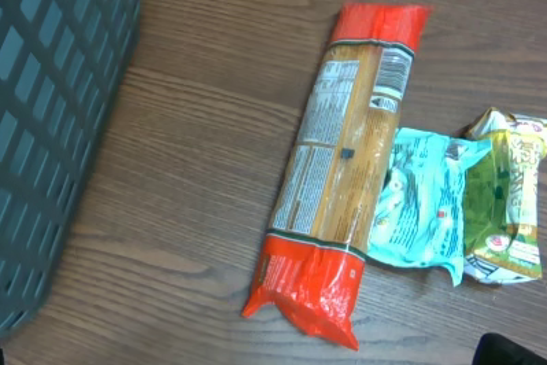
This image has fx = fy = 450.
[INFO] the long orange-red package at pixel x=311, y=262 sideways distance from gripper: right: 0.060 m
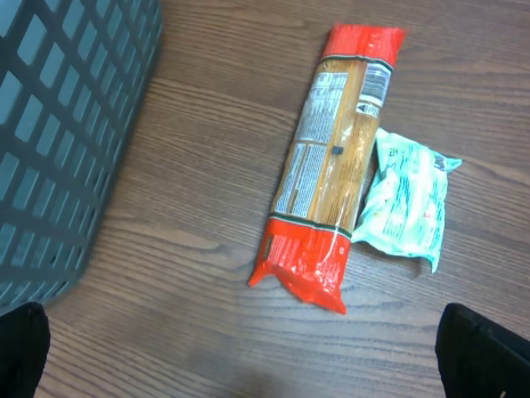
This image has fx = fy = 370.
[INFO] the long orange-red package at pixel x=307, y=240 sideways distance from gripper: right: 0.063 m
